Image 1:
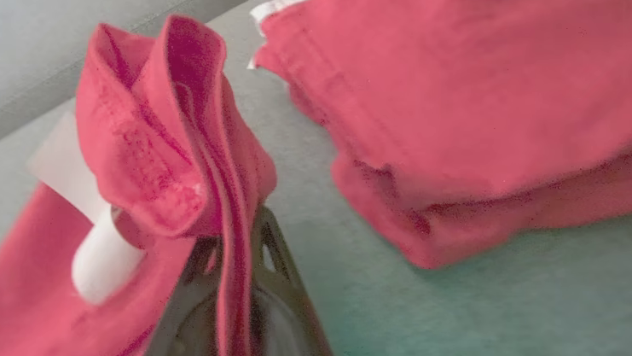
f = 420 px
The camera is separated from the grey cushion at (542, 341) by 14.0 cm.
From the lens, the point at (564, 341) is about 13.9 cm away.
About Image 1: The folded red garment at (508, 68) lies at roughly 16.5 cm from the camera.
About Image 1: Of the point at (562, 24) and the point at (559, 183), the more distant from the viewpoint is the point at (562, 24).
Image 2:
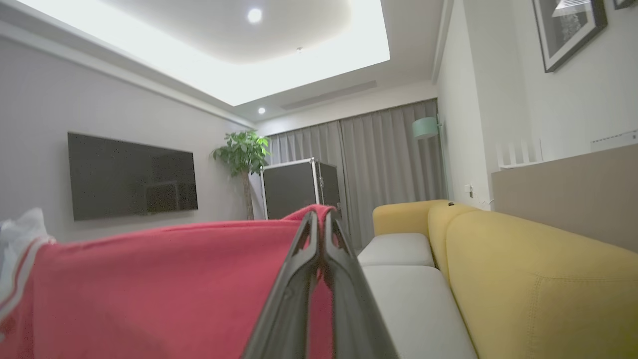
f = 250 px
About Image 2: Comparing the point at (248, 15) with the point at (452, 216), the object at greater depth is the point at (248, 15).
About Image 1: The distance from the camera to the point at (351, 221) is 17.5 cm.
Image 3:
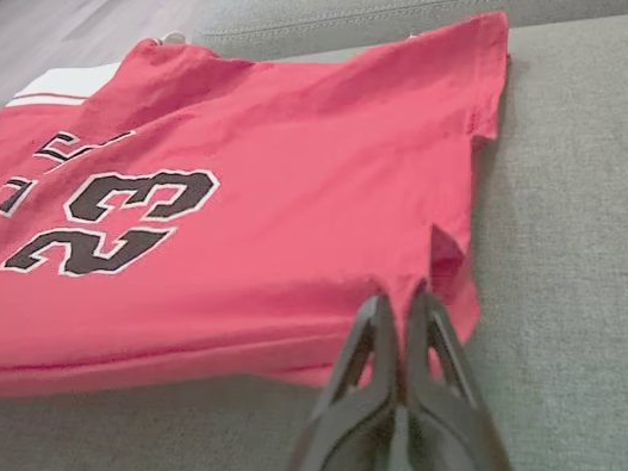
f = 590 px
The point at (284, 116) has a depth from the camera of 32.9 cm.
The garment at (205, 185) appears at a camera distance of 29.7 cm.
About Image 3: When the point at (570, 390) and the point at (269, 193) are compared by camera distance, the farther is the point at (269, 193).
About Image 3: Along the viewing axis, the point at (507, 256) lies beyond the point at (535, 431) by 5.0 cm.
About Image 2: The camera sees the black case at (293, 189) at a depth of 285.9 cm.
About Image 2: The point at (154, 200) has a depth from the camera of 245.8 cm.
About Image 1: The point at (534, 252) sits 15.6 cm from the camera.
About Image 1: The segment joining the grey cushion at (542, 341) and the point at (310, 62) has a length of 13.1 cm.
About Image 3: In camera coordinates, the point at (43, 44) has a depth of 188.7 cm.
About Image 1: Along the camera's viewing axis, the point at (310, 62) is 18.6 cm out.
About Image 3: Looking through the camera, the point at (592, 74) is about 30.4 cm away.
